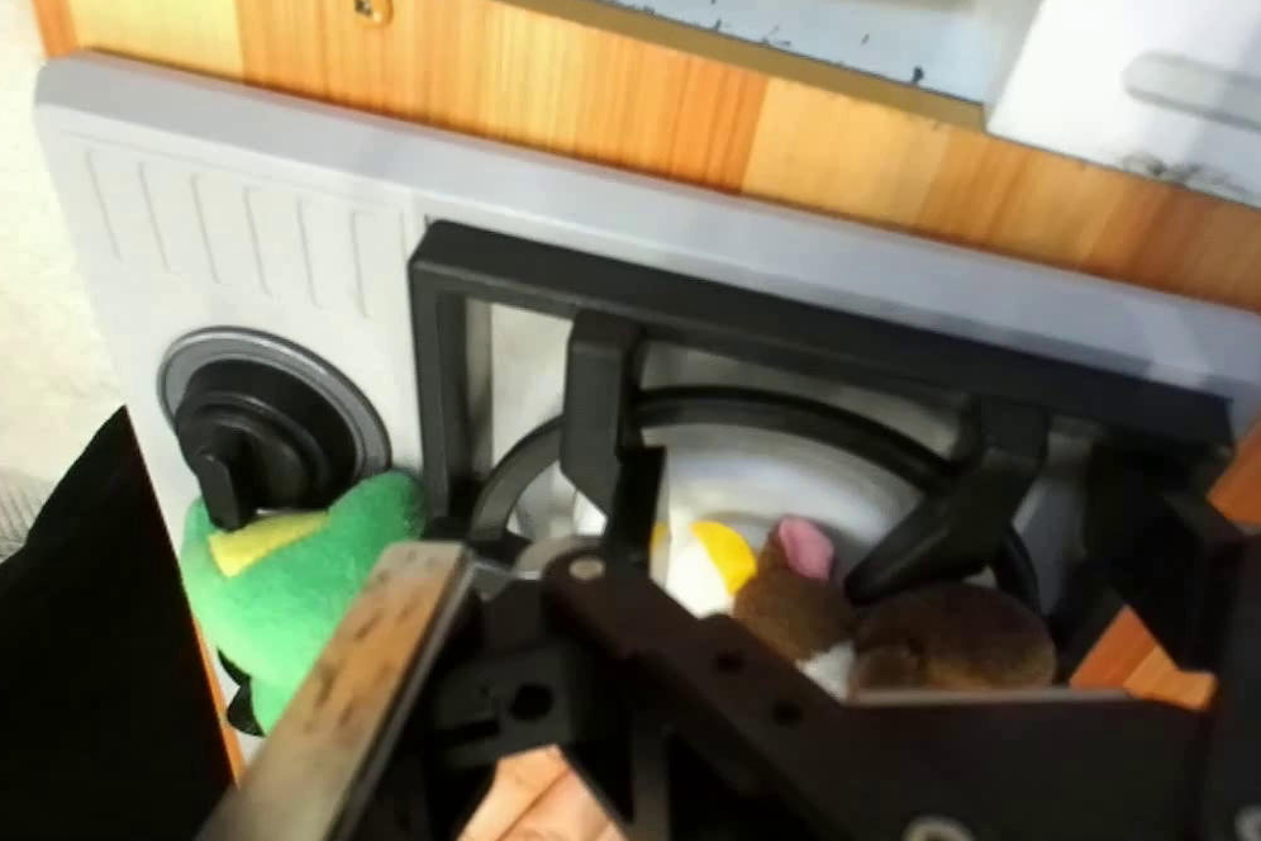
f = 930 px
(1) Width of the knob please.
Solution: around 3.2 cm
(2) Camera-to-knob range?
Solution: around 18.2 cm
